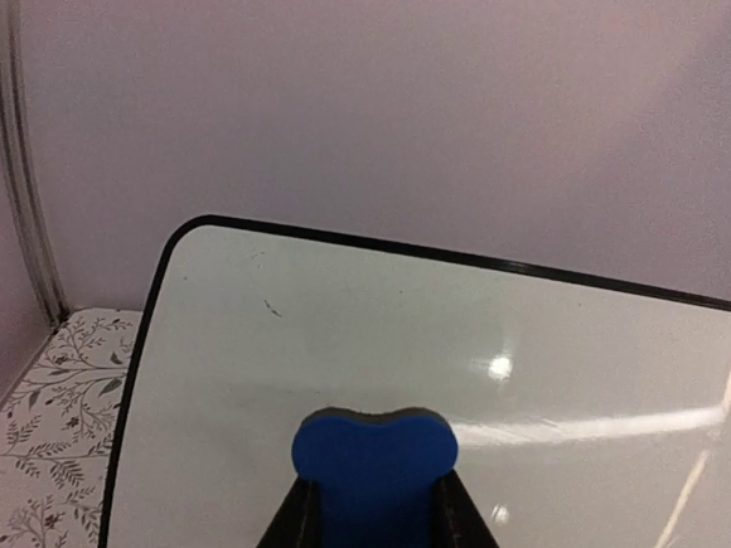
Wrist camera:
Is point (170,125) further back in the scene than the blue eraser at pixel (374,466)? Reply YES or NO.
YES.
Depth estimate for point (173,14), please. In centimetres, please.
35.4 centimetres.
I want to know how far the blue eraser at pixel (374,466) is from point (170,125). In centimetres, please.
43.8 centimetres.
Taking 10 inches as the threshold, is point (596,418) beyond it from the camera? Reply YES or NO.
NO.
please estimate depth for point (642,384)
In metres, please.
0.165 metres.
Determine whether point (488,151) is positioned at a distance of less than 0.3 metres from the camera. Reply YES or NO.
NO.
